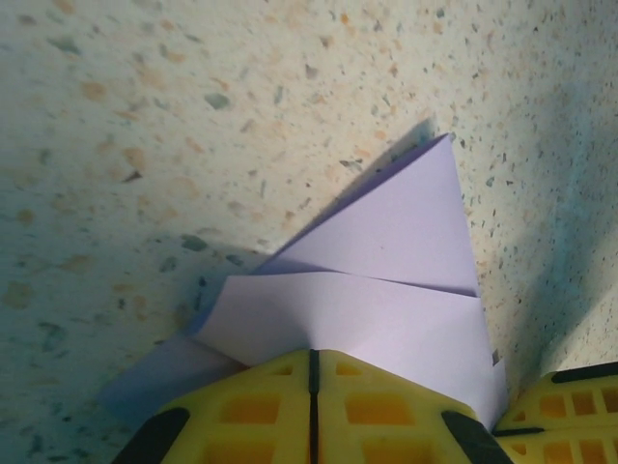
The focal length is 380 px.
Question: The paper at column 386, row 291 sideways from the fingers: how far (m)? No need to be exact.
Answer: right by 0.02 metres

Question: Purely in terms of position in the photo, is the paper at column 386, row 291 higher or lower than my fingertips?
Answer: higher

